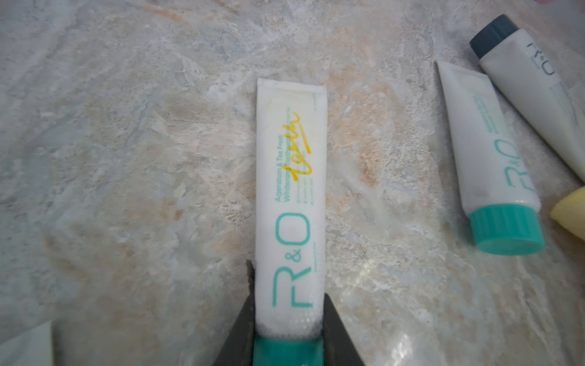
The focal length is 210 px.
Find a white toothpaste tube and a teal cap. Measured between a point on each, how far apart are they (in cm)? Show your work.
White toothpaste tube: at (500, 202), depth ~ 11.5 cm
Teal cap: at (506, 230), depth ~ 10.9 cm
Gap across the image ~ 1.4 cm
Depth gap = 11.5 - 10.9 = 0.6 cm
Total distance = sqrt(gap across the image**2 + depth gap**2) = sqrt(1.4**2 + 0.6**2) = 1.5 cm
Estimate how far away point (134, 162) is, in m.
0.113
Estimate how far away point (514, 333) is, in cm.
11.4
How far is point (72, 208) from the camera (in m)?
0.101
